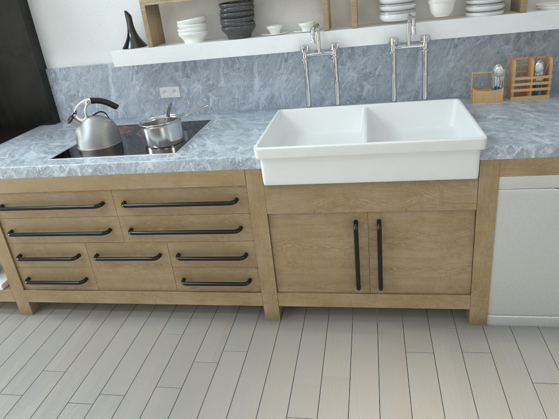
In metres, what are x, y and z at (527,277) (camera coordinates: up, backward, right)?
(-0.40, -2.32, 1.19)

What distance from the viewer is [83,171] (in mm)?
2480

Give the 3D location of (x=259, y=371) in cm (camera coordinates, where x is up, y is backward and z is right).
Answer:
(-85, -233, -10)

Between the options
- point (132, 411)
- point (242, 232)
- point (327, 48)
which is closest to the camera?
point (132, 411)

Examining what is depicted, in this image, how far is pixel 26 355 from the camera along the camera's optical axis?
8.59 feet

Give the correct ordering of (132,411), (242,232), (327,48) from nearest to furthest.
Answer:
(132,411) → (242,232) → (327,48)

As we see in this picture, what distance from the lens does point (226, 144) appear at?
8.22 feet

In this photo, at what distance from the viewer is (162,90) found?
3.20 m

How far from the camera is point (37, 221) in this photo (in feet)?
8.78

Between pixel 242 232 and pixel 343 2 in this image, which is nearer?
pixel 242 232

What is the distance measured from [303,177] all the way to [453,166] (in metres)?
0.67

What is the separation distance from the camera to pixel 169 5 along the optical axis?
118 inches

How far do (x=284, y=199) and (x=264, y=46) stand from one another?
990 millimetres

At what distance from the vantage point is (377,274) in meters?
2.46

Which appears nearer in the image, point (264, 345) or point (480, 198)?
point (480, 198)

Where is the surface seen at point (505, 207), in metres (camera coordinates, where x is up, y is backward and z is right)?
(-0.06, -2.19, 1.02)

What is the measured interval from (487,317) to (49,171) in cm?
237

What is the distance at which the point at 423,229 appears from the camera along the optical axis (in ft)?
7.59

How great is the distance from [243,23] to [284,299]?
5.14ft

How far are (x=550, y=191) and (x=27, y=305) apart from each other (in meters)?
2.92

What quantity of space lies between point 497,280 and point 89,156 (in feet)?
7.10

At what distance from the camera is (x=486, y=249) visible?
90.2 inches

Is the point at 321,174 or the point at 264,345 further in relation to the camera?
the point at 264,345
